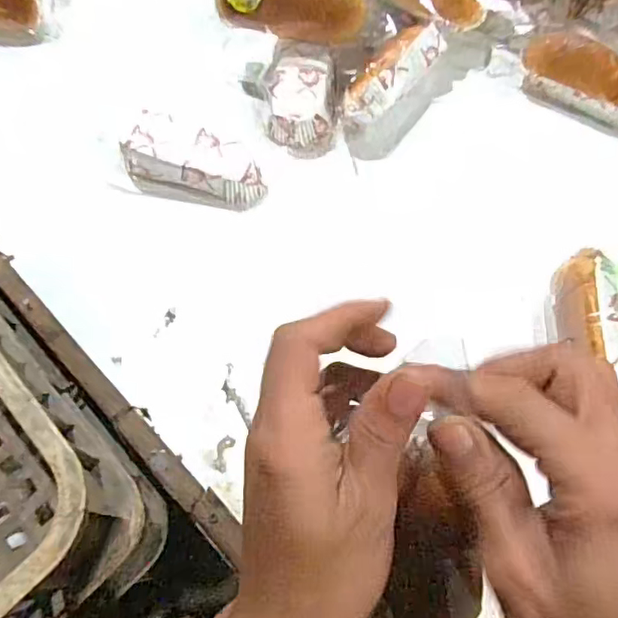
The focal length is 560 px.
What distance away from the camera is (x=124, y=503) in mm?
382

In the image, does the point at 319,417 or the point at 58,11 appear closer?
the point at 319,417

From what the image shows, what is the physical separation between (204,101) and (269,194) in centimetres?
12.3

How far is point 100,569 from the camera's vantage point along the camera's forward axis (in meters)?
0.367

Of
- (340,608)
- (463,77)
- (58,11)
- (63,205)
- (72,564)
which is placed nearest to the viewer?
(340,608)

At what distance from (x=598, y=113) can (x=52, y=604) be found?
0.656m

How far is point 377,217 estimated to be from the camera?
566 millimetres

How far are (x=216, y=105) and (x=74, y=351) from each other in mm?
285

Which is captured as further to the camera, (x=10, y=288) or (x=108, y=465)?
(x=10, y=288)

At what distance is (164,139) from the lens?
0.543 metres

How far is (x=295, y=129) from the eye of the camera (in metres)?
0.568

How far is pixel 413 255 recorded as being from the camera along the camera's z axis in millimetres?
553

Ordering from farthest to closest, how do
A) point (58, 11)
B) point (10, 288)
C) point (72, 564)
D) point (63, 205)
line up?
1. point (58, 11)
2. point (63, 205)
3. point (10, 288)
4. point (72, 564)

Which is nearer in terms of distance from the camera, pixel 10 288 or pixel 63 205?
pixel 10 288

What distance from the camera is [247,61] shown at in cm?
65.8

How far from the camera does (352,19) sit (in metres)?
0.580

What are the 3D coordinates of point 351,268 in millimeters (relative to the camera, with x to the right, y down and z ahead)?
(41, -40, 547)

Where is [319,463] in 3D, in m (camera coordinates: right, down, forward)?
(0.004, 0.056, 0.203)

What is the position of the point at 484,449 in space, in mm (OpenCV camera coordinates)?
(62, 49, 199)

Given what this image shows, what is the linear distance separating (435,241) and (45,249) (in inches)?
14.90

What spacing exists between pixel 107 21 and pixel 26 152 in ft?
0.748

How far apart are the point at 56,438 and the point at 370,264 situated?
1.080 ft

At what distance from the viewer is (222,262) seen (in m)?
0.535
